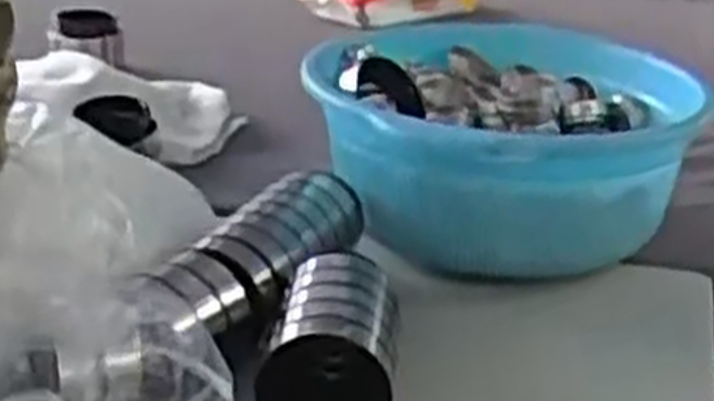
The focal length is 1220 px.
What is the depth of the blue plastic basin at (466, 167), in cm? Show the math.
Opposite edges: (308, 94), (713, 94)
True size ≈ 29.9 cm
Apparent size = 713 - 308 = 405 px
Distance = focal length · true size / apparent size = 1220 · 29.9 / 405 = 90.1 cm
